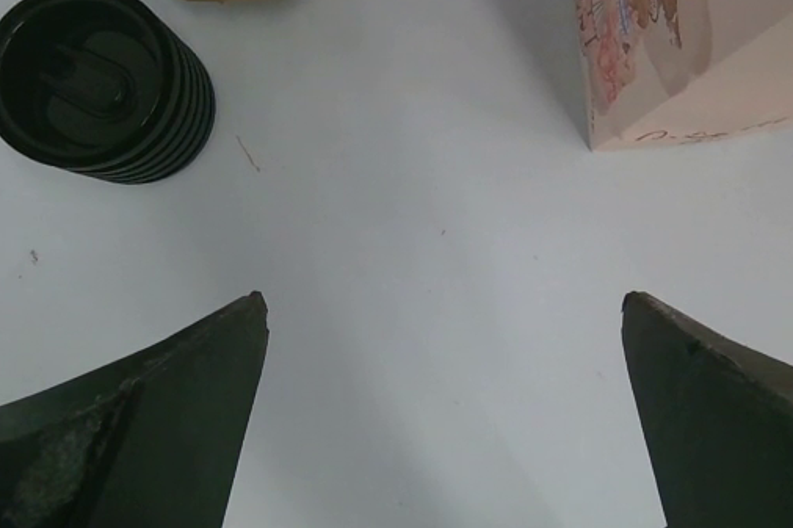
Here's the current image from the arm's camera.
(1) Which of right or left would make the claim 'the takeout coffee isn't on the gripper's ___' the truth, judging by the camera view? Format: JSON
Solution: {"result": "right"}
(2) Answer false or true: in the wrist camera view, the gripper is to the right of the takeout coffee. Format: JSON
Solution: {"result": "true"}
